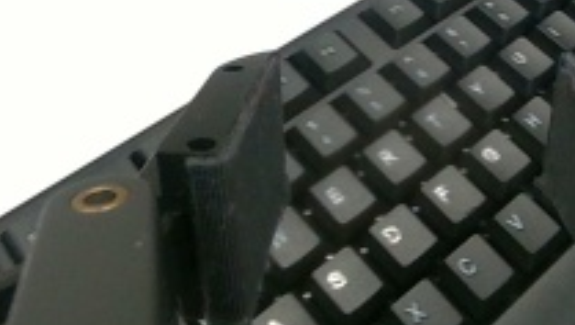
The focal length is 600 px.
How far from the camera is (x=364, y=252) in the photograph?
0.155 metres

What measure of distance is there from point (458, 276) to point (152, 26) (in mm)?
143

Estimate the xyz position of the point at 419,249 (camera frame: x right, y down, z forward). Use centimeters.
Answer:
(3.4, 2.2, 15.1)

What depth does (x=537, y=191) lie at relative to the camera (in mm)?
159

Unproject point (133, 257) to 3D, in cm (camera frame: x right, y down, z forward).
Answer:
(-1.7, 1.1, 7.0)

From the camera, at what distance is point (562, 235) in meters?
0.152

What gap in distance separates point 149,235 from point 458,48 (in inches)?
5.38

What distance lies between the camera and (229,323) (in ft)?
0.288

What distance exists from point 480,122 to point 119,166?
4.09 inches

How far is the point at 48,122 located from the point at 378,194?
0.366 feet

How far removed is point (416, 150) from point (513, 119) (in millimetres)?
30

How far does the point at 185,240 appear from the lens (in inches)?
3.31

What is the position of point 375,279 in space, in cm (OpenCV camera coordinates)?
(2.2, 2.9, 14.8)

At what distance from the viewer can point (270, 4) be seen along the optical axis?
0.748ft

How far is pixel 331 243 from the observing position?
6.21 inches

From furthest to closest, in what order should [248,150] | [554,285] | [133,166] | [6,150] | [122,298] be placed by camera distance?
[6,150] > [133,166] > [554,285] > [248,150] > [122,298]

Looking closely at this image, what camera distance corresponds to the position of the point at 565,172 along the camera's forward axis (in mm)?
101

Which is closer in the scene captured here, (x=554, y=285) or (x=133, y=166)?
(x=554, y=285)

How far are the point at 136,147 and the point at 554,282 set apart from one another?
119 millimetres

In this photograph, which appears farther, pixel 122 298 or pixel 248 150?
pixel 248 150

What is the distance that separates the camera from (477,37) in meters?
0.184

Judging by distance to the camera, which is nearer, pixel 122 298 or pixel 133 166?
pixel 122 298

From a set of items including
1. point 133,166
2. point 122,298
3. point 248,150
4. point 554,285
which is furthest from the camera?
point 133,166
